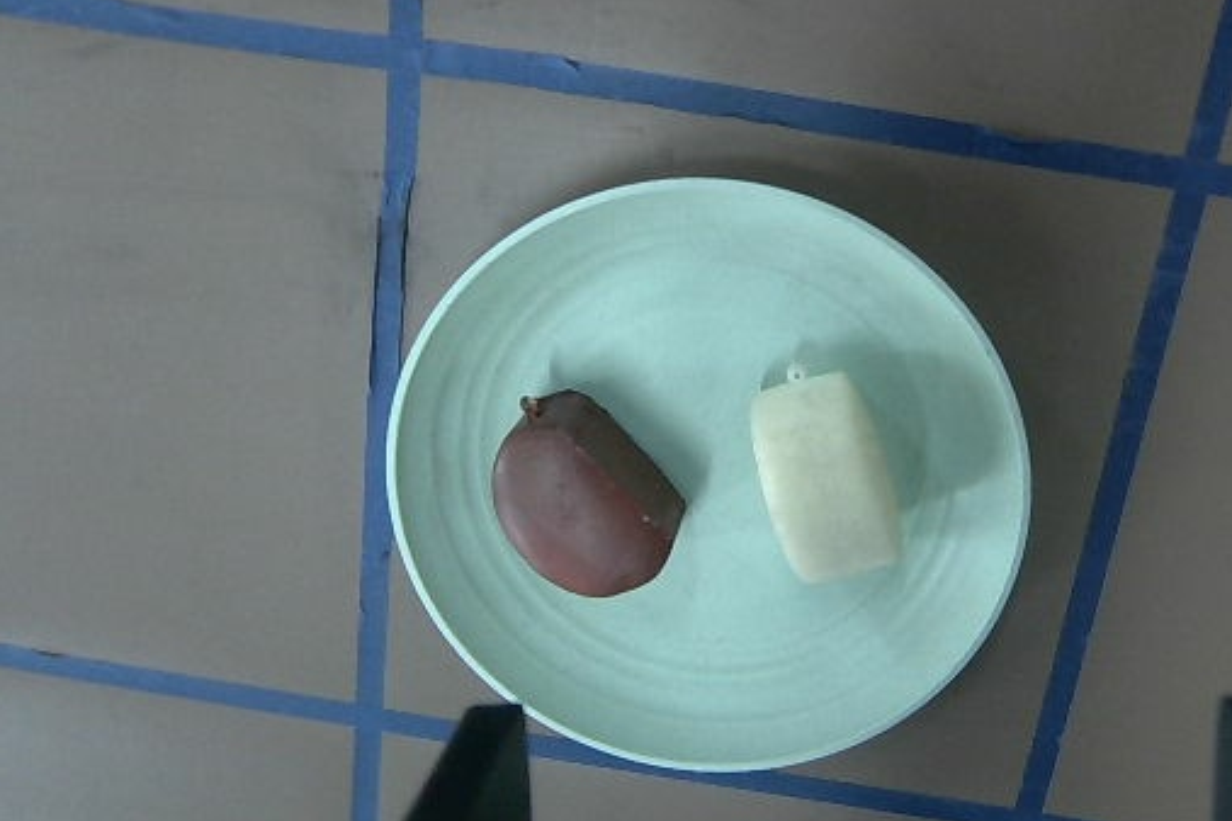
Q1. how wide the plate @ (664, 297) is in inches? Answer in a sentence.
A1. The real-world width of the plate @ (664, 297) is close to 7.8 inches.

